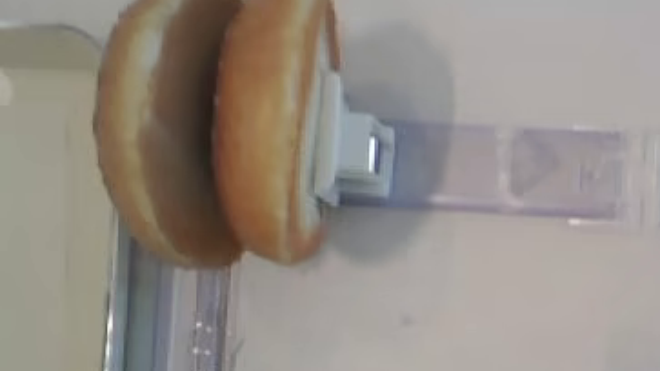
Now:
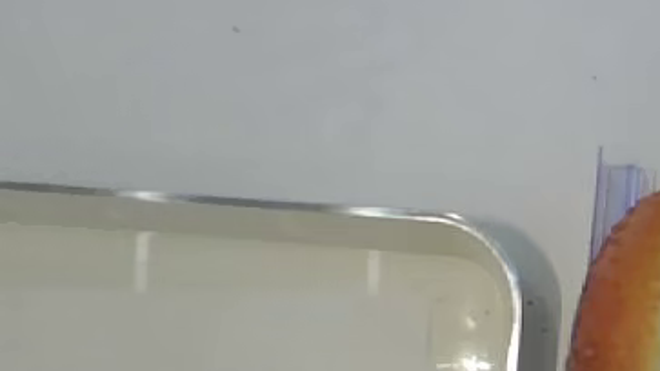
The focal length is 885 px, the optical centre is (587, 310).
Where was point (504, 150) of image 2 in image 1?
out of view
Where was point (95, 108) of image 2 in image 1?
out of view
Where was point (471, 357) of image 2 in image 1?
hidden
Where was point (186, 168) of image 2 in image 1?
out of view
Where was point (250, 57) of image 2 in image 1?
out of view
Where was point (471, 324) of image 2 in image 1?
hidden
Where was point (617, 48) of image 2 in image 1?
out of view
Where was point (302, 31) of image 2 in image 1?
out of view
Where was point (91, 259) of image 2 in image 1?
out of view
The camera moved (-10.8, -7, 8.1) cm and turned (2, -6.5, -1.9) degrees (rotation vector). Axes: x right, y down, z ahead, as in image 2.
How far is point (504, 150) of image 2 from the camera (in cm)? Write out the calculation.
In image 1: out of view, so can't triangulate
Depth ≈ 29.3 cm
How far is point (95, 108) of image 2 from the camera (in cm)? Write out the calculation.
In image 1: out of view, so can't triangulate
Depth ≈ 31.2 cm
